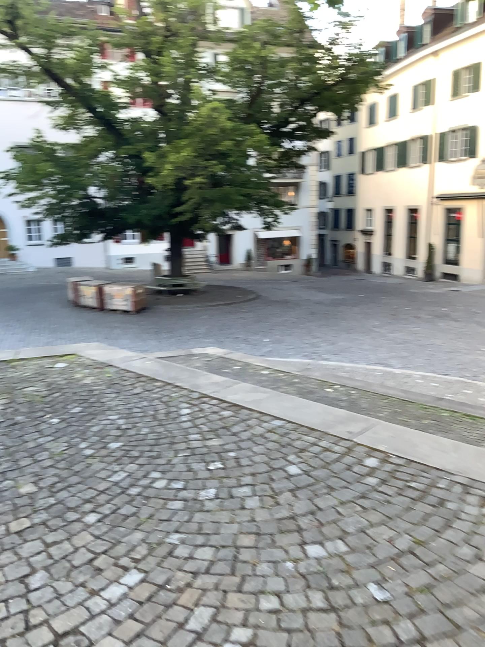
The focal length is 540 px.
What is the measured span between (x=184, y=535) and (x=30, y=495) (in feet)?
2.75

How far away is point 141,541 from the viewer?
212cm

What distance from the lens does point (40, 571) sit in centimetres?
197

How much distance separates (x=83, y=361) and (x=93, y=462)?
1.96m

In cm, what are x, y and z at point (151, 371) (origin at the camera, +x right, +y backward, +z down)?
(-71, -423, 44)

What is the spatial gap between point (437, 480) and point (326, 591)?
0.96 m

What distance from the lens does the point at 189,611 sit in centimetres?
172

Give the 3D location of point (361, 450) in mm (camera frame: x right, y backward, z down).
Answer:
(631, -2826, 703)

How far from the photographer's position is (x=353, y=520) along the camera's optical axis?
86.5 inches

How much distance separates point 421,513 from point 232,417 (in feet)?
4.49

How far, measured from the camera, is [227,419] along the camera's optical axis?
3283 millimetres

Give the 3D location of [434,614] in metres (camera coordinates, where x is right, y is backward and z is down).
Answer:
(0.60, -1.66, 0.92)

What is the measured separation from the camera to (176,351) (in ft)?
16.1

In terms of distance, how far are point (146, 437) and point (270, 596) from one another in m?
1.47

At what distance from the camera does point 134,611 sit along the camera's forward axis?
1.73 m

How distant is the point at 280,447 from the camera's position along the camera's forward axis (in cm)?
289

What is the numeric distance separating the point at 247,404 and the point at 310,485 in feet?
3.37

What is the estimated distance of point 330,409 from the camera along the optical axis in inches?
133
